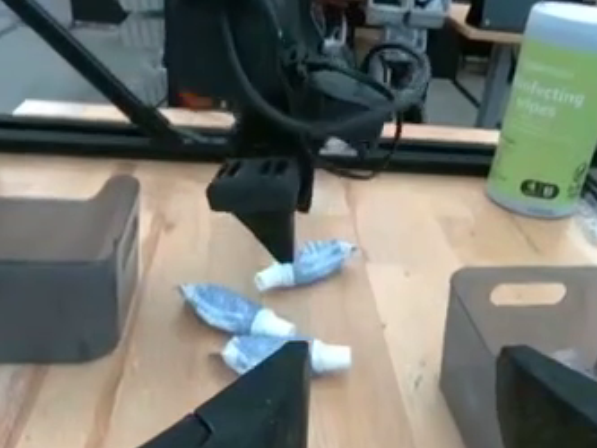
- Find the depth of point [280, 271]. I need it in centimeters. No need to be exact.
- roughly 49 cm
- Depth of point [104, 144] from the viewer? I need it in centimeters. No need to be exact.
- roughly 68 cm
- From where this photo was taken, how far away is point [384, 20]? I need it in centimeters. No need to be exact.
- roughly 219 cm
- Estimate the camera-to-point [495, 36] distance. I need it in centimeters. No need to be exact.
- roughly 206 cm
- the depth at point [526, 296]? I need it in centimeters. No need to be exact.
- roughly 40 cm
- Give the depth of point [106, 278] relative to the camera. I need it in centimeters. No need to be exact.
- roughly 37 cm
